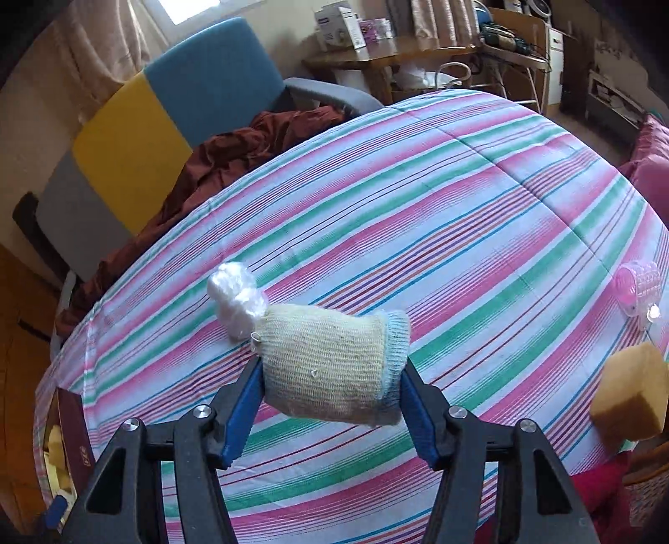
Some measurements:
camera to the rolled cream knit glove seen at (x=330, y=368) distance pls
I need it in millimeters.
Depth: 103 millimeters.

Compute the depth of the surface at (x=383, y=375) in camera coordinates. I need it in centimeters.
Maybe 10.0 centimeters.

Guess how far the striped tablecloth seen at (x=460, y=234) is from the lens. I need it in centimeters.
Roughly 20.0 centimeters from the viewpoint.

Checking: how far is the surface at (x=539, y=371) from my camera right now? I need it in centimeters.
Its depth is about 12.7 centimeters.

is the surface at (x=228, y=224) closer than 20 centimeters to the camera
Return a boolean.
false

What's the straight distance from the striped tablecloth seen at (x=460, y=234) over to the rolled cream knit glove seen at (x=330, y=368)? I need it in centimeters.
They're about 17.0 centimeters apart.

